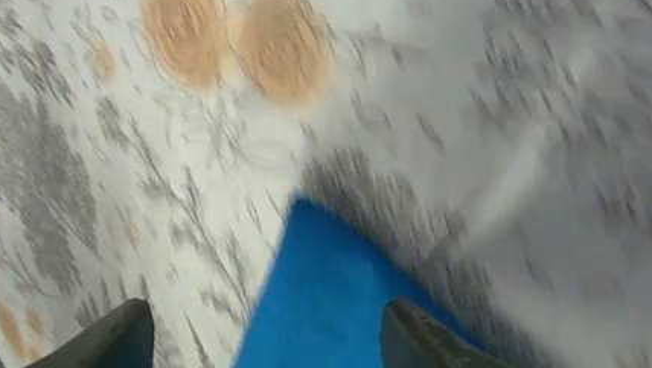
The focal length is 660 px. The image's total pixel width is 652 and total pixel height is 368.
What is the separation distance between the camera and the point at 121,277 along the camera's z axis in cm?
27.1

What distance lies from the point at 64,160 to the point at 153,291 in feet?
0.235

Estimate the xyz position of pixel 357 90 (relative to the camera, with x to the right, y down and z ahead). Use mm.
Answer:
(7, -21, 155)

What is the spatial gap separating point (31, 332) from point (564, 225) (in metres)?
0.343

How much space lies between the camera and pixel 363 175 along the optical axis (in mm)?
162

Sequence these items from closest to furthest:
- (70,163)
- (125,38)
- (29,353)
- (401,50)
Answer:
(401,50) < (125,38) < (70,163) < (29,353)

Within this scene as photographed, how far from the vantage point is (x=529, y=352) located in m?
0.143

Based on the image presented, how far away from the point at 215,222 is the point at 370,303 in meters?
0.068

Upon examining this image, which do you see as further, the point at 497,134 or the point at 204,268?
the point at 204,268

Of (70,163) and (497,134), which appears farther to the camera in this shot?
(70,163)

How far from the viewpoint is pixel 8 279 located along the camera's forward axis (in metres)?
0.380

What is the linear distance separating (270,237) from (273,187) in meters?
0.016

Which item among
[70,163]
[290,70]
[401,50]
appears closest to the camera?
[401,50]

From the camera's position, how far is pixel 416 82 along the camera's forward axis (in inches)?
5.67

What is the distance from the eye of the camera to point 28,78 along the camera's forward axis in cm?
27.7

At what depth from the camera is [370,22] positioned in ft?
0.484

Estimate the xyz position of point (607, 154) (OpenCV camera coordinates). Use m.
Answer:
(0.049, -0.005, 0.121)

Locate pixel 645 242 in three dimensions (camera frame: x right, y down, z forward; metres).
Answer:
(0.056, 0.011, 0.121)

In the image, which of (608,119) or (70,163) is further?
(70,163)

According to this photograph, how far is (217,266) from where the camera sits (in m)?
0.217

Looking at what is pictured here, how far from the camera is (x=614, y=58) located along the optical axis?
0.116 metres

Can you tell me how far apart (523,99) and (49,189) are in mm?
234

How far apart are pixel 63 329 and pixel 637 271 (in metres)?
0.300
